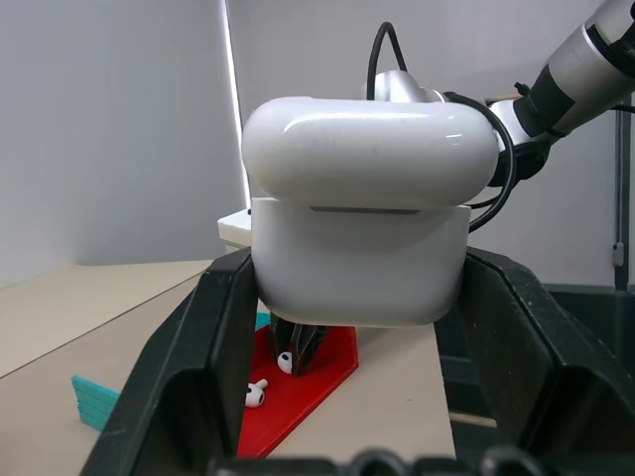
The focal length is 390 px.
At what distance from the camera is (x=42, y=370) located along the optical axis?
0.36 m

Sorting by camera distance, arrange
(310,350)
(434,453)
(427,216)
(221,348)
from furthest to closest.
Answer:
(310,350), (434,453), (427,216), (221,348)

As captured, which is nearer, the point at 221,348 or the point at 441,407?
the point at 221,348

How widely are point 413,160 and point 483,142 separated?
0.045 feet

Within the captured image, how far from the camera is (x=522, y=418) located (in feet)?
0.21

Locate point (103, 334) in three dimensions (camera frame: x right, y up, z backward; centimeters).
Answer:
(-23.9, -10.7, -43.3)

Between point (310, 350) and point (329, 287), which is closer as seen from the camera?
point (329, 287)

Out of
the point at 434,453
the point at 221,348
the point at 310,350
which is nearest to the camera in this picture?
the point at 221,348

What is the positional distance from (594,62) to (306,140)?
32.4 centimetres

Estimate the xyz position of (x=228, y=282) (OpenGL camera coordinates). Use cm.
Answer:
(-1.8, -0.9, -7.9)

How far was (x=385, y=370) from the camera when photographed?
0.957 ft

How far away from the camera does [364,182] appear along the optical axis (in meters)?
0.07

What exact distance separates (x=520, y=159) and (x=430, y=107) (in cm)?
32.4

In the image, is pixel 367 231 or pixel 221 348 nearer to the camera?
pixel 221 348

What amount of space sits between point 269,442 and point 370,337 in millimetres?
152

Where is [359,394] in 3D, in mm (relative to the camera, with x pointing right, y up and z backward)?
(30, -106, -265)

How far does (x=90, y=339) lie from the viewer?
423 millimetres

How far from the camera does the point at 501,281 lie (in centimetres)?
7.5

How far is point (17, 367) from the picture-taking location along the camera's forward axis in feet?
1.20

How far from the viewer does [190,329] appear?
0.07 meters

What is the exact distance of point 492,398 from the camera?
0.07 metres

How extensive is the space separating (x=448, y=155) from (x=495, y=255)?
28 millimetres
